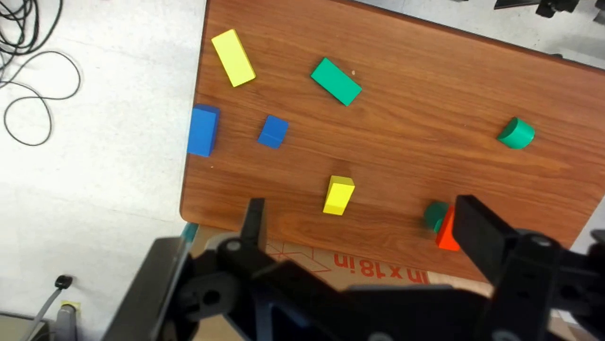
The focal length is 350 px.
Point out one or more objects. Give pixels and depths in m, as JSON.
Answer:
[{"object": "reddish-brown wooden worktop", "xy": [411, 127], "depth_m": 0.456}, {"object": "chunky oblong blue block", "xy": [202, 132], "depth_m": 0.423}]

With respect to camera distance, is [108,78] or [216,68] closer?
[216,68]

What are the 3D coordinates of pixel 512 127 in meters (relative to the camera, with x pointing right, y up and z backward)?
(0.271, 0.056, -0.448)

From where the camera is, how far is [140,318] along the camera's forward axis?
0.083 m

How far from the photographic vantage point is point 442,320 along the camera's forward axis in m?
0.085

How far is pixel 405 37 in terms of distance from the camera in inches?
16.39

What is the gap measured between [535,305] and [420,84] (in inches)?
15.53

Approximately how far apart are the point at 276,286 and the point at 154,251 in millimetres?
45

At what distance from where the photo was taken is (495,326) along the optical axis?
7.2 centimetres

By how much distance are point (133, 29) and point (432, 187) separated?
1.044m

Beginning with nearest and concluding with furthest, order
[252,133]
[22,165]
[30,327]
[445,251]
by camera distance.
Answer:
[252,133]
[445,251]
[22,165]
[30,327]

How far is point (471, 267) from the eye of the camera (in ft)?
1.746

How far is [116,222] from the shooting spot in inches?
52.78

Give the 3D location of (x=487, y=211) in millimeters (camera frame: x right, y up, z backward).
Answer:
(74, -16, -139)

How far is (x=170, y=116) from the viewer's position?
119.2cm

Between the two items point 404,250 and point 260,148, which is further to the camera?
point 404,250

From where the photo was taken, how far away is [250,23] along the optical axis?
1.335 ft

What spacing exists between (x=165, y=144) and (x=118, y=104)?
0.196 meters
